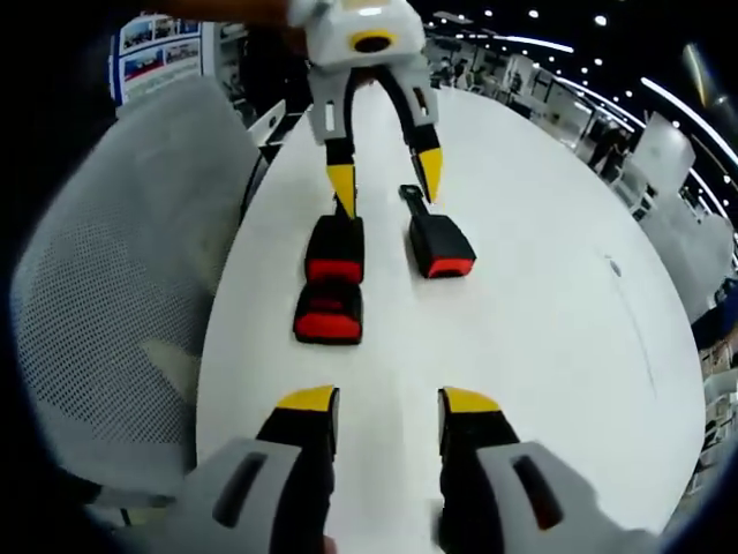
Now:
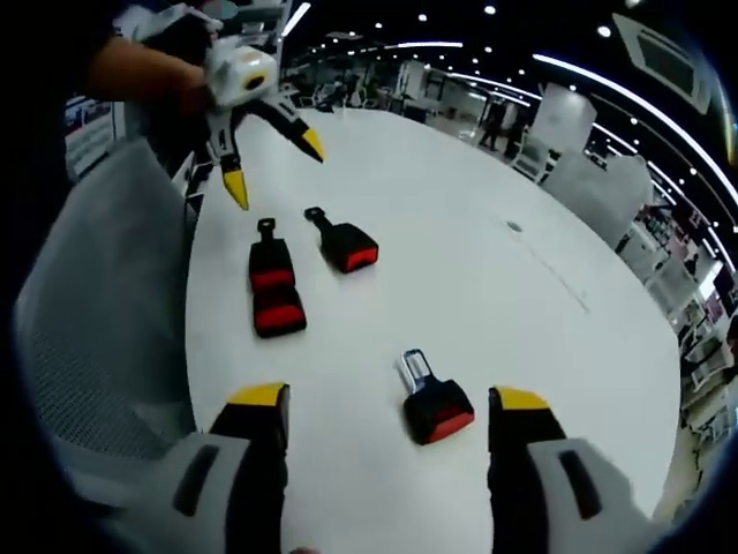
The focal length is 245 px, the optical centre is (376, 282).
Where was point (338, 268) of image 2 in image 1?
[420, 270]
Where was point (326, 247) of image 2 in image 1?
[413, 238]
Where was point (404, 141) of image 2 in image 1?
[512, 135]
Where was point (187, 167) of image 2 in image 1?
[273, 116]
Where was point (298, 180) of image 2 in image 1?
[392, 150]
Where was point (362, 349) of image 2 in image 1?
[421, 389]
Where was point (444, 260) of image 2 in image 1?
[543, 292]
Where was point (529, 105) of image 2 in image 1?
[633, 130]
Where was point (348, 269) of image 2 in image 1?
[431, 275]
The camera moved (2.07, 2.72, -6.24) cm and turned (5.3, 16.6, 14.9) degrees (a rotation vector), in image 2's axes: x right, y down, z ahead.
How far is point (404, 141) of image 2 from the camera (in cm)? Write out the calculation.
Same point in image 1: (512, 135)
Lens distortion: too large to triangulate
Depth by eye ≈ 85.3 cm
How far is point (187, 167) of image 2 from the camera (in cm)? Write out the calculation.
Same point in image 1: (273, 116)
Lens distortion: too large to triangulate
Depth by eye ≈ 61.6 cm
